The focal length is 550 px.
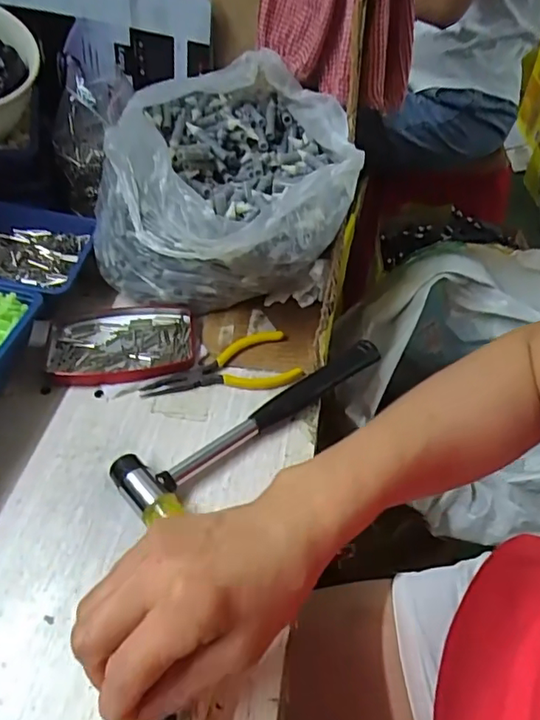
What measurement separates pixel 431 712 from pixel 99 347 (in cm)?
37.1

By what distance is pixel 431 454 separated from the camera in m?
0.294

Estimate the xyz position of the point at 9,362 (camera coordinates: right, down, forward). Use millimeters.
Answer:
(-218, 2, 457)

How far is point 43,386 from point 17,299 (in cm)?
7.3

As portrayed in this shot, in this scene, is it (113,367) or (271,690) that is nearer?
(271,690)

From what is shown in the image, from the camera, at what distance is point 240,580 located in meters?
0.218

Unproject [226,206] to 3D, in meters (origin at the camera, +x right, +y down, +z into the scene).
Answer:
(-0.036, -0.126, 0.449)

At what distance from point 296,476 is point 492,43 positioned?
1.081m

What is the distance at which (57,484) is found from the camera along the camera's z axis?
1.231ft

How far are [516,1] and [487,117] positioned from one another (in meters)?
0.198

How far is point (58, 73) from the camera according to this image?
602mm

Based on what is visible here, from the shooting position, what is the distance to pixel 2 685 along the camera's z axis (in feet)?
0.935

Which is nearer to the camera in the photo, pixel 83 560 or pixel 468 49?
pixel 83 560

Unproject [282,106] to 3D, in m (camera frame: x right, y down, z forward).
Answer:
(0.012, -0.252, 0.542)

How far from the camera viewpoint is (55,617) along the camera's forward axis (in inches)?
12.22

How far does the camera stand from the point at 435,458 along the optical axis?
29.6cm

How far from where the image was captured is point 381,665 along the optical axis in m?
0.421

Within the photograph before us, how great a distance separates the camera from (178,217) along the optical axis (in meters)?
0.420

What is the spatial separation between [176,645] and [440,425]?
17.5 cm

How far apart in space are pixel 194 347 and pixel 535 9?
100.4cm

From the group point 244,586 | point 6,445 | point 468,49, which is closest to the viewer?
point 244,586

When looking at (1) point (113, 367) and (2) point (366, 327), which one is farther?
(2) point (366, 327)

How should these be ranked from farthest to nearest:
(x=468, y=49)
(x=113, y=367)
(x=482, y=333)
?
(x=468, y=49), (x=482, y=333), (x=113, y=367)
